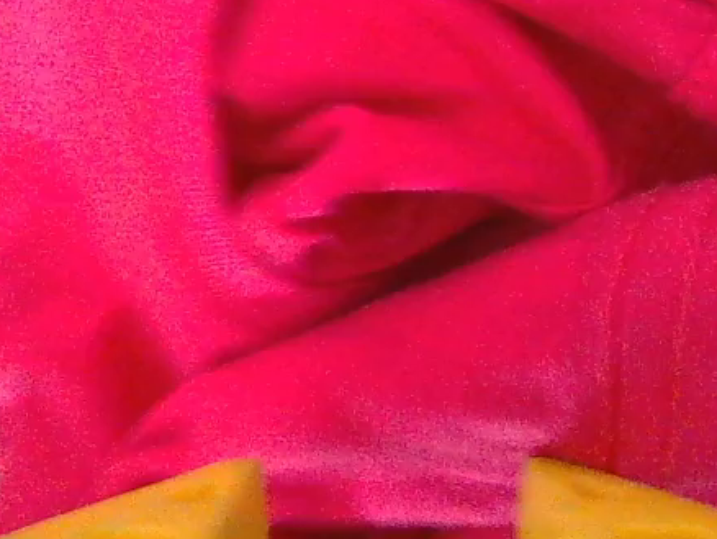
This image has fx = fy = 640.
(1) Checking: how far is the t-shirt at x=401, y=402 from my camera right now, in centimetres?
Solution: The camera is 9.5 cm from the t-shirt at x=401, y=402.
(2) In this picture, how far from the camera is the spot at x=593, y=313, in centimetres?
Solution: That's 7.9 cm.
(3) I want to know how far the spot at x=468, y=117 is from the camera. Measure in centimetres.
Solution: I'd estimate 9.1 cm.
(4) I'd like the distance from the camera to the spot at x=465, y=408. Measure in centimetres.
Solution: Its depth is about 8.8 cm.
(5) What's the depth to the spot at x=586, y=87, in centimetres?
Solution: The spot at x=586, y=87 sits about 8.9 cm away.
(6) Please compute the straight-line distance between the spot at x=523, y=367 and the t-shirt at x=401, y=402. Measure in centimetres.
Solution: Approximately 2.0 cm.
